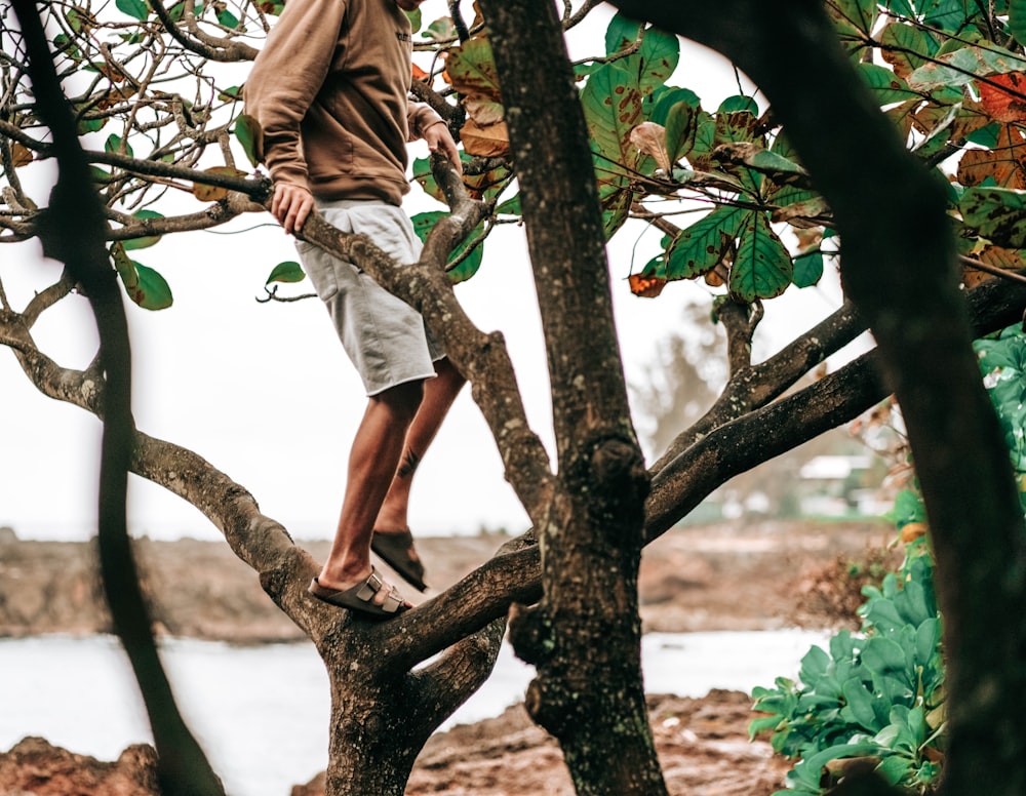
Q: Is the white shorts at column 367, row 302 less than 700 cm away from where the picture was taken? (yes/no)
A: Yes
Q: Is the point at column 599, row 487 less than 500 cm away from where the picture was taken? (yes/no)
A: Yes
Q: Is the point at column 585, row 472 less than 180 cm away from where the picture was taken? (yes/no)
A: No
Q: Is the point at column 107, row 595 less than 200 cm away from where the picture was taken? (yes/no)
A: Yes
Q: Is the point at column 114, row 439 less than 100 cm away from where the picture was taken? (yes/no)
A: No
